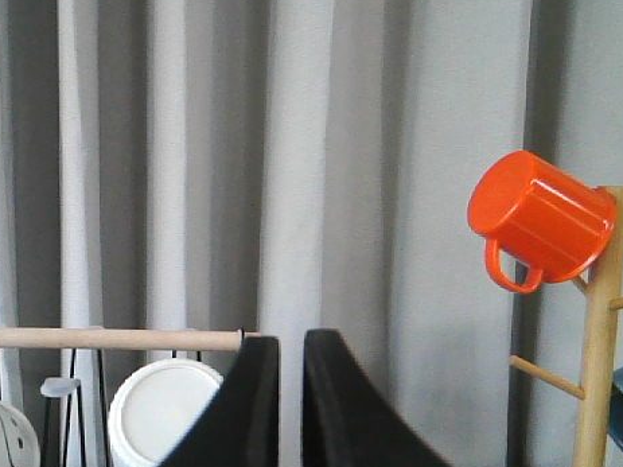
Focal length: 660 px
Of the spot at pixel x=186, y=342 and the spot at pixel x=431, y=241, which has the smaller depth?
The spot at pixel x=186, y=342.
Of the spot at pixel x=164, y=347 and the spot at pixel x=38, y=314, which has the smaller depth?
The spot at pixel x=164, y=347.
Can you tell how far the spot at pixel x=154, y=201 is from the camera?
0.574 meters.
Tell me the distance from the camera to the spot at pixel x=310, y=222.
0.577 meters.
